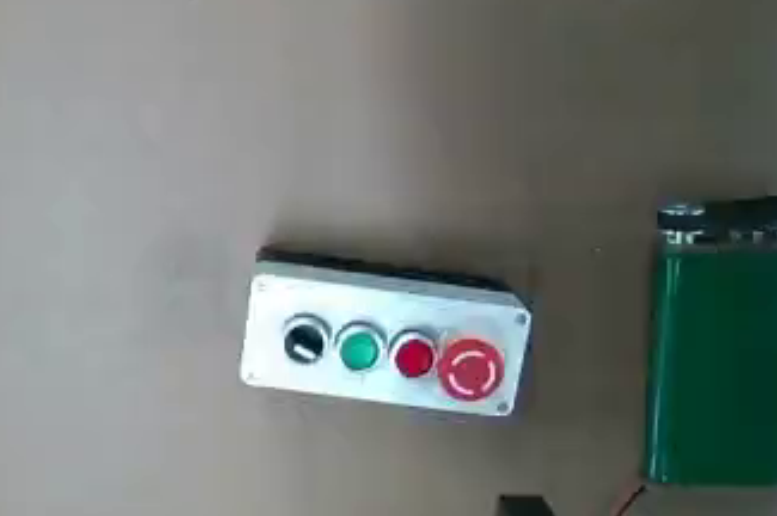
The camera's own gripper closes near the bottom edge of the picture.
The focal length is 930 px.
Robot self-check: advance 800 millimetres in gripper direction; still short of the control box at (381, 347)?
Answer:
no
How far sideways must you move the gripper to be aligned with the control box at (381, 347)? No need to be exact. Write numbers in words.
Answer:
sixty-three millimetres right
